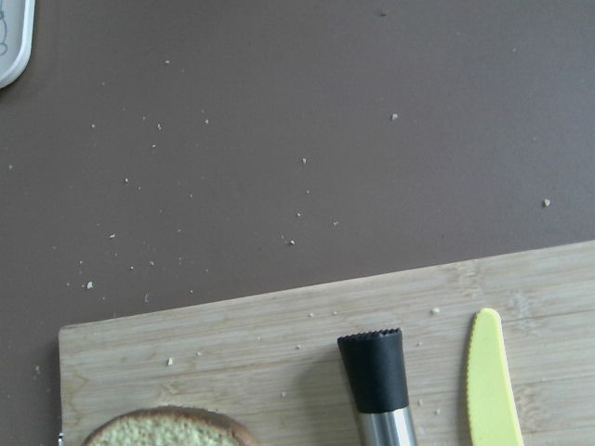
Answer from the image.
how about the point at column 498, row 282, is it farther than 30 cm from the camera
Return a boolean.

false

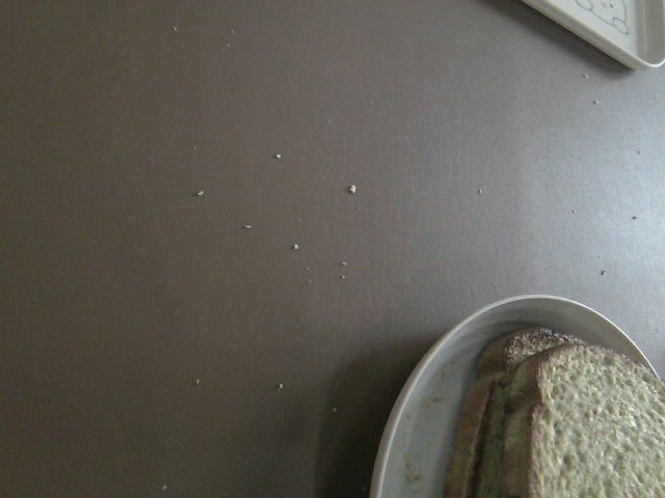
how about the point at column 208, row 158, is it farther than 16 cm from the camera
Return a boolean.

true

